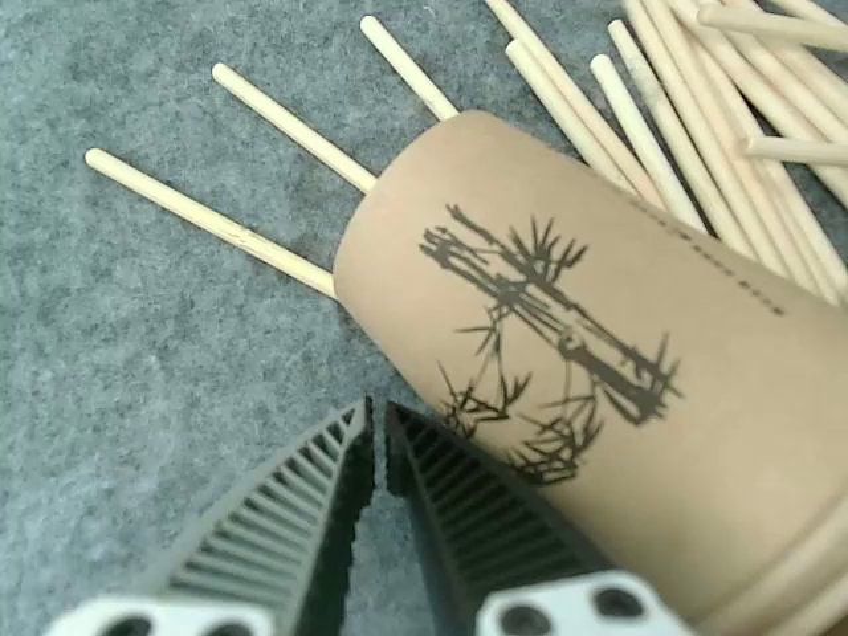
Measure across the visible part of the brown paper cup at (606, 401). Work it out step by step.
Real size ≈ 5.0 cm
Opposite edges: (539, 486), (727, 250)
Size in the image = √((727 − 539)² + (486 − 250)²) = 302 px
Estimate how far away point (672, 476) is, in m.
0.087
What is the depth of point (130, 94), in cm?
17.9
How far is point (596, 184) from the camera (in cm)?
11.0
